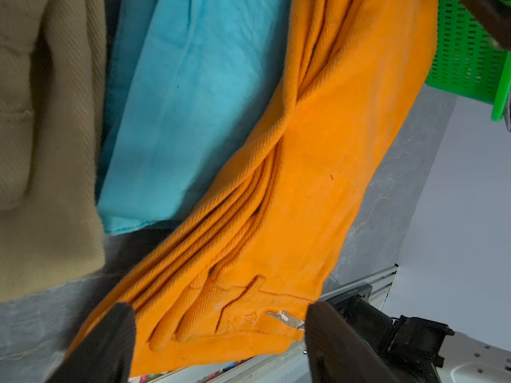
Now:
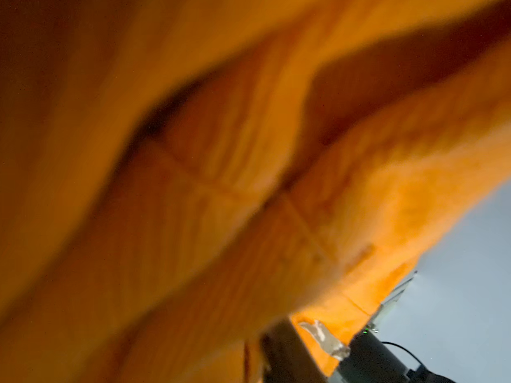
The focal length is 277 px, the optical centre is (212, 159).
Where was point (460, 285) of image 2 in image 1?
[430, 270]
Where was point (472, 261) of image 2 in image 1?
[435, 248]
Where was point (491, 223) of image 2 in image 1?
[441, 217]
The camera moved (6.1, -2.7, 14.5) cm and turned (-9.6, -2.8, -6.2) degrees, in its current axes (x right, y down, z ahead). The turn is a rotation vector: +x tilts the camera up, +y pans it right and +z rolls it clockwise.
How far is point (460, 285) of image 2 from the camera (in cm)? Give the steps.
Same point in image 1: (430, 270)
Lens distortion: small, but non-square pixels can throw off triangulation
Depth ≈ 49.9 cm
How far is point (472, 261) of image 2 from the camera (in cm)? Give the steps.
Same point in image 1: (435, 248)
Lens distortion: small, but non-square pixels can throw off triangulation
Depth ≈ 49.0 cm
